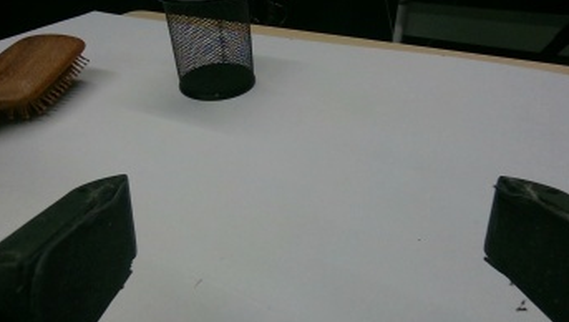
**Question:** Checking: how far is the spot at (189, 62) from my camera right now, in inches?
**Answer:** 13.6 in

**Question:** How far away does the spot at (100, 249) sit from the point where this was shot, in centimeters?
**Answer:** 6.9 cm

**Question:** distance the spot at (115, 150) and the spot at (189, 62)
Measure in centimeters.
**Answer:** 11.0 cm

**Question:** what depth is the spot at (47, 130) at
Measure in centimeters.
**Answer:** 32.7 cm

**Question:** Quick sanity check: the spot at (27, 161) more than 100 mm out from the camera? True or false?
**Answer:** True

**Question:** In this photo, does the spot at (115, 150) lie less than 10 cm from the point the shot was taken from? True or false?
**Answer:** False

